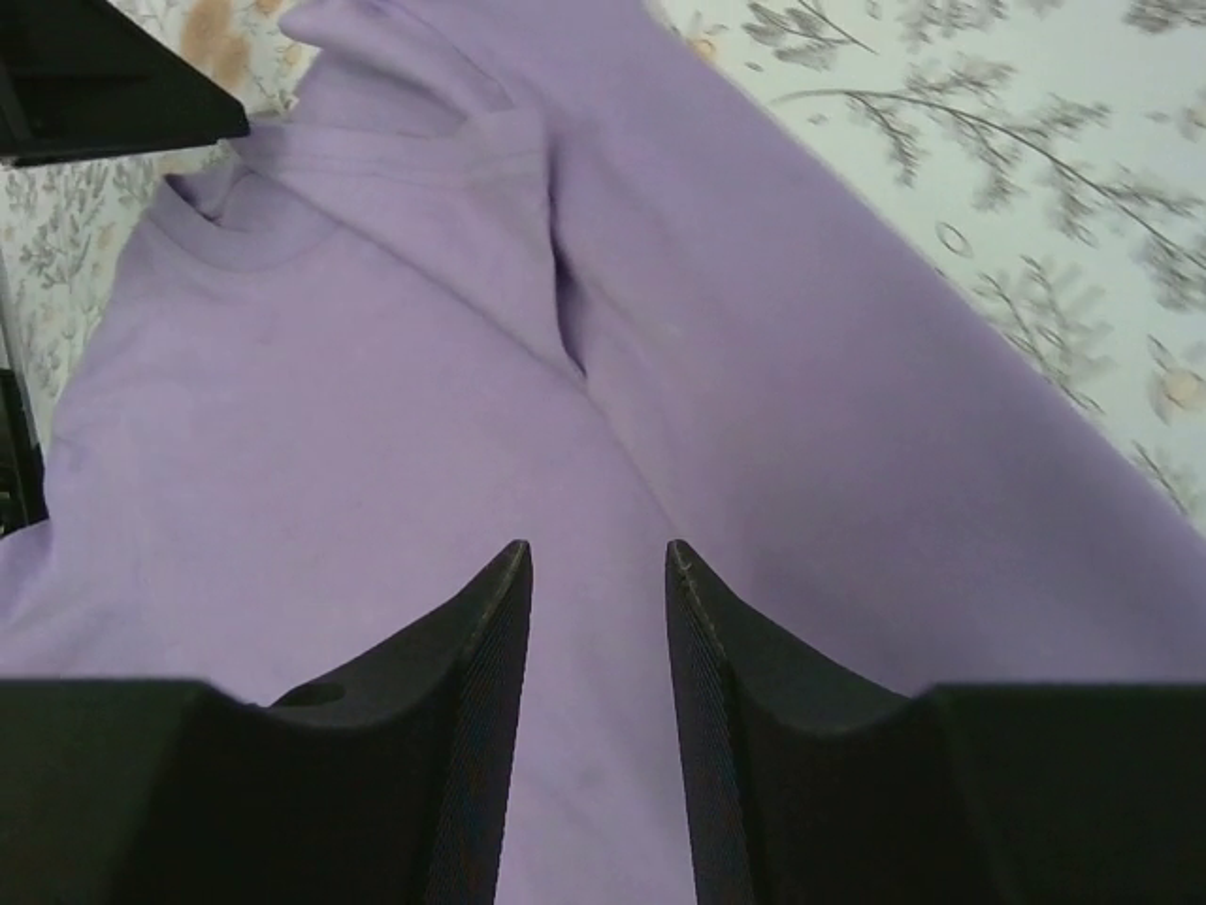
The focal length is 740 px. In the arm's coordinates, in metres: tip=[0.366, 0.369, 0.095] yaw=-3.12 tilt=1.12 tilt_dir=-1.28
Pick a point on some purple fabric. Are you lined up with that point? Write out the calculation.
Purple fabric: at (466, 312)
Spot straight below the gripper: (726, 568)
Gap right in the image ≈ -0.098 m
Gap up in the image ≈ 0.097 m
Image right, in the arm's axes = (cos(yaw), sin(yaw)) = (cos(-3.12), sin(-3.12)) = (-1.000, -0.022)
Image up, in the arm's axes = (-sin(yaw), cos(yaw)) = (0.022, -1.000)
Move = gap right * image right + gap up * image up = -0.098 * (-1.000, -0.022) + 0.097 * (0.022, -1.000) = (0.100, -0.095) m
New position = tip + move = (0.366, 0.369) + (0.100, -0.095) = (0.466, 0.274) m
Distance to move = sqrt(0.100^2 + (-0.095)^2) = 0.138 m
Lined up (within 0.02 m)? 0.138 >= 0.02, so no
